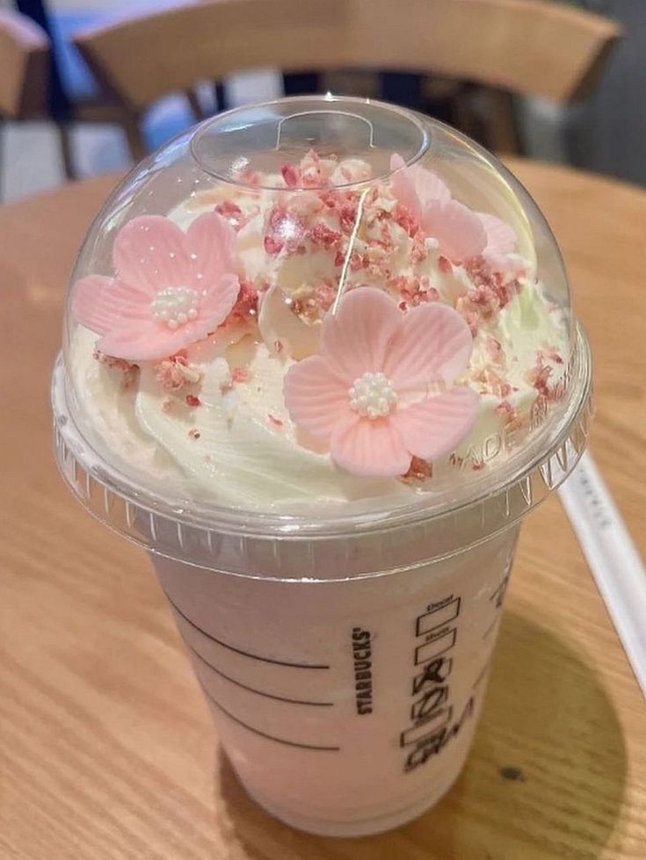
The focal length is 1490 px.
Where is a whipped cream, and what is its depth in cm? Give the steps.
Position in the image: (279, 328)
Edge pixels: (83, 412), (543, 289)
Span in pixels = √((543 - 83)² + (412 - 289)²) = 476 px
True span ≈ 8.9 cm
Distance from the camera = focal length × true span / span in pixels = 1490 × 8.9 / 476 = 27.9 cm
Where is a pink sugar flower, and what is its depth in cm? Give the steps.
Position in the image: (384, 385)
Edge pixels: (310, 432), (468, 330)
Span in pixels = √((468 - 310)² + (432 - 330)²) = 188 px
True span ≈ 3.4 cm
Distance from the camera = focal length × true span / span in pixels = 1490 × 3.4 / 188 = 26.9 cm
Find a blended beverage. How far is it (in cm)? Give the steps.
Position in the image: (327, 434)
Edge pixels: (301, 102), (359, 834)
Span in pixels = √((359 - 301)² + (834 - 102)²) = 734 px
True span ≈ 14.0 cm
Distance from the camera = focal length × true span / span in pixels = 1490 × 14.0 / 734 = 28.4 cm
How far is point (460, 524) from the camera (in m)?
0.269
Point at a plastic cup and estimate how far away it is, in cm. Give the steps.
Position in the image: (342, 585)
Edge pixels: (331, 833), (358, 105)
Span in pixels = √((358 - 331)² + (833 - 105)²) = 729 px
True span ≈ 14.1 cm
Distance from the camera = focal length × true span / span in pixels = 1490 × 14.1 / 729 = 28.8 cm
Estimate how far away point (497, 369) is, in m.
0.276
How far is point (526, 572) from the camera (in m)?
0.387
